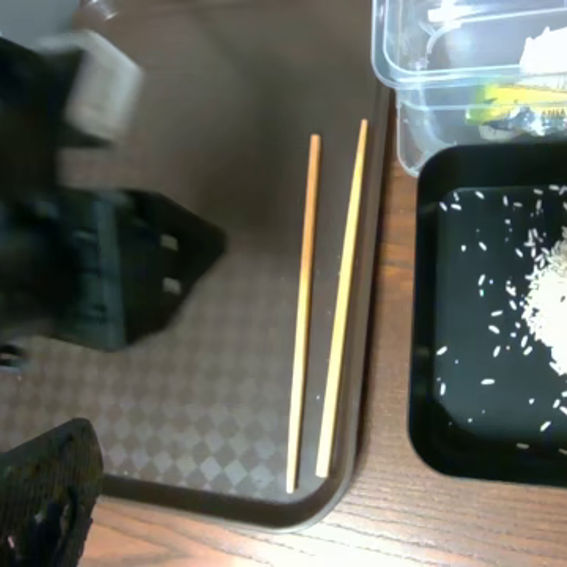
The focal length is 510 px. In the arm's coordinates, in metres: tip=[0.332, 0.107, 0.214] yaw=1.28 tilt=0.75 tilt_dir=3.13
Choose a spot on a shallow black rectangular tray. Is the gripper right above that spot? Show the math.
Shallow black rectangular tray: pixel (470, 422)
Where the gripper would land: (438, 446)
Offset right in the image ≈ 0.018 m
Offset up in the image ≈ 0.014 m
Image right, in the arm's axes = (cos(yaw), sin(yaw)) = (cos(1.28), sin(1.28)) = (0.287, 0.958)
Image up, in the arm's axes = (-sin(yaw), cos(yaw)) = (-0.958, 0.287)
Move = offset right × image right + offset up × image up = 0.018 × (0.287, 0.958) + 0.014 × (-0.958, 0.287) = (-0.008, 0.021) m
New position = tip + move = (0.332, 0.107) + (-0.008, 0.021) = (0.324, 0.128) m
Distance to move = √((-0.008)² + 0.021²) = 0.022 m
Lined up (within 0.02 m)? 0.022 ≥ 0.02, so no
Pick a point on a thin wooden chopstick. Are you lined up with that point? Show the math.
Thin wooden chopstick: pixel (326, 440)
Where the gripper would land: (438, 446)
Offset right in the image ≈ -0.067 m
Offset up in the image ≈ 0.003 m
Image right, in the arm's axes = (cos(yaw), sin(yaw)) = (cos(1.28), sin(1.28)) = (0.287, 0.958)
Image up, in the arm's axes = (-sin(yaw), cos(yaw)) = (-0.958, 0.287)
Move = offset right × image right + offset up × image up = -0.067 × (0.287, 0.958) + 0.003 × (-0.958, 0.287) = (-0.022, -0.063) m
New position = tip + move = (0.332, 0.107) + (-0.022, -0.063) = (0.310, 0.044) m
Distance to move = √((-0.022)² + (-0.063)²) = 0.067 m
Lined up (within 0.02 m)? 0.067 ≥ 0.02, so no
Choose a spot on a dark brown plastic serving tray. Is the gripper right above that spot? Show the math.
Dark brown plastic serving tray: pixel (257, 65)
Where the gripper would land: (438, 446)
Offset right in the image ≈ -0.129 m
Offset up in the image ≈ 0.283 m
Image right, in the arm's axes = (cos(yaw), sin(yaw)) = (cos(1.28), sin(1.28)) = (0.287, 0.958)
Image up, in the arm's axes = (-sin(yaw), cos(yaw)) = (-0.958, 0.287)
Move = offset right × image right + offset up × image up = -0.129 × (0.287, 0.958) + 0.283 × (-0.958, 0.287) = (-0.308, -0.042) m
New position = tip + move = (0.332, 0.107) + (-0.308, -0.042) = (0.024, 0.065) m
Distance to move = √((-0.308)² + (-0.042)²) = 0.311 m
Lined up (within 0.02 m)? 0.311 ≥ 0.02, so no
